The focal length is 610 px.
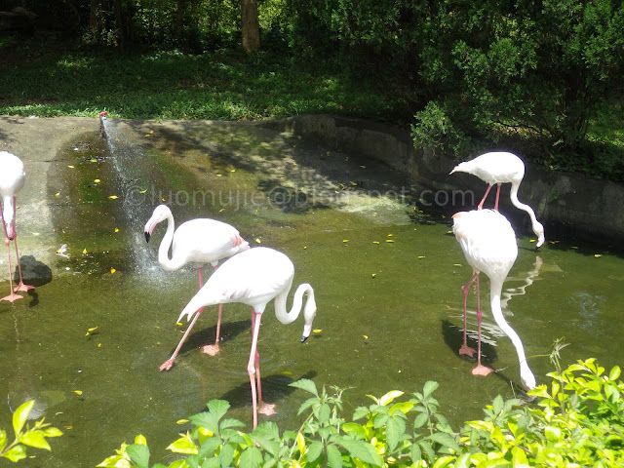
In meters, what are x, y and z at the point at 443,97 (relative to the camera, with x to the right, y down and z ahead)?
(1.88, -1.95, 8.70)

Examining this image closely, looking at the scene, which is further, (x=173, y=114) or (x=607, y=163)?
(x=173, y=114)

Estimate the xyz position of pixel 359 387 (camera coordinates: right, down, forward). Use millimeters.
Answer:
(368, 1195, 4719)

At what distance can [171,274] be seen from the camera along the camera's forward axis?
664 cm

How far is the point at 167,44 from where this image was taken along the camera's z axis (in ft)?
54.1

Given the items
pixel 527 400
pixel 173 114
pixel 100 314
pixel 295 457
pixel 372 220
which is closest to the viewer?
pixel 295 457

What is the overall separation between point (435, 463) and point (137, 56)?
15499 millimetres

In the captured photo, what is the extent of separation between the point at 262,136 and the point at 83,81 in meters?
5.77

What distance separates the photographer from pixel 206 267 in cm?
700

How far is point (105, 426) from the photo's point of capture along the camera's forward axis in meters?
4.18

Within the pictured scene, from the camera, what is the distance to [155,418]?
4297 mm

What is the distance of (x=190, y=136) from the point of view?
9922 millimetres

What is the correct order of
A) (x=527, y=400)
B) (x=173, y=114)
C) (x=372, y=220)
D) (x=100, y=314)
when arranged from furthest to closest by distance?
(x=173, y=114), (x=372, y=220), (x=100, y=314), (x=527, y=400)

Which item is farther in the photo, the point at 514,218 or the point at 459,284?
the point at 514,218

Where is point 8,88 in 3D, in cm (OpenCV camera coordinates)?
(-652, -313, 1301)

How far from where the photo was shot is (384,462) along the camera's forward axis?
2006mm

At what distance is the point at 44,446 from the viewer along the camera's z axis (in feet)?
5.23

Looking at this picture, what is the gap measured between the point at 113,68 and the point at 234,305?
10663 millimetres

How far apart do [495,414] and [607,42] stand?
606 cm

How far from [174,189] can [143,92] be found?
5.50 m

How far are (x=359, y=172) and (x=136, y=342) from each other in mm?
5347

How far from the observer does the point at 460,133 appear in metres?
8.13

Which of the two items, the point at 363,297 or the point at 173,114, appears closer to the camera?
the point at 363,297
